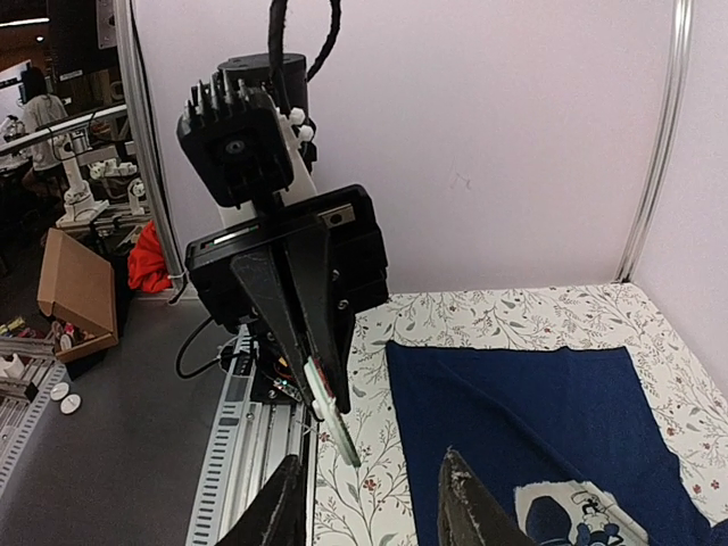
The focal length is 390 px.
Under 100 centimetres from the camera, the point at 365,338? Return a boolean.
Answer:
True
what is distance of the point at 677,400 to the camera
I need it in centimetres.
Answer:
The depth is 47.6 centimetres.
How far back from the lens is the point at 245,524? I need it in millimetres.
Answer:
Around 61 millimetres.
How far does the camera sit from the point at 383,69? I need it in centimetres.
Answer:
Close to 57.7 centimetres.
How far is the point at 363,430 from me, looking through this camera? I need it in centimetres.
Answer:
About 49.1 centimetres.
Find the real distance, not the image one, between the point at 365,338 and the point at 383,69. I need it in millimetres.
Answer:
447 millimetres
